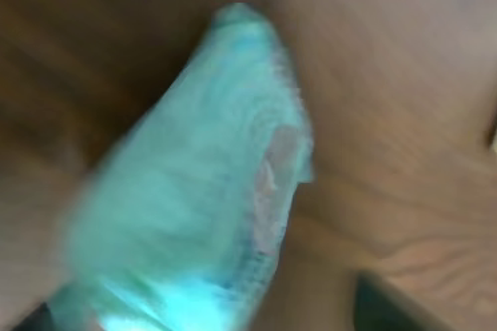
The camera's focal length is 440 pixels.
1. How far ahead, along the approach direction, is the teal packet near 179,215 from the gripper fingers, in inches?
1.2 inches
